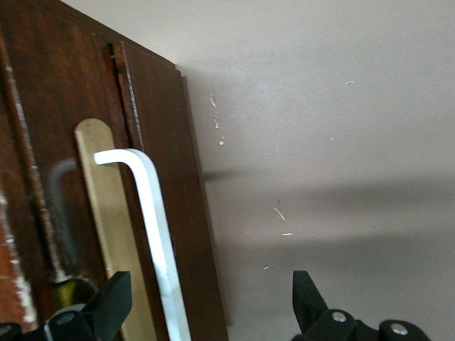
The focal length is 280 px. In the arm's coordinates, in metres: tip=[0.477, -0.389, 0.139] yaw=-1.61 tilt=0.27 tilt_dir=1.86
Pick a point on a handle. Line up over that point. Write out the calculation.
Handle: at (153, 220)
Going straight down, the gripper lands at: (253, 207)
Gap right in the image ≈ -0.033 m
Gap up in the image ≈ 0.036 m (measured parallel to the ground, though from here the point appears below the landing spot)
Image right, in the arm's axes = (cos(yaw), sin(yaw)) = (cos(-1.61), sin(-1.61)) = (-0.039, -0.999)
Image up, in the arm's axes = (-sin(yaw), cos(yaw)) = (0.999, -0.039)
Move = gap right × image right + gap up × image up = -0.033 × (-0.039, -0.999) + 0.036 × (0.999, -0.039) = (0.037, 0.032) m
Goal = tip + move = (0.477, -0.389) + (0.037, 0.032) = (0.514, -0.357) m
Length of the move = √(0.037² + 0.032²) = 0.049 m
Already lined up (within 0.02 m)? 0.049 ≥ 0.02, so no
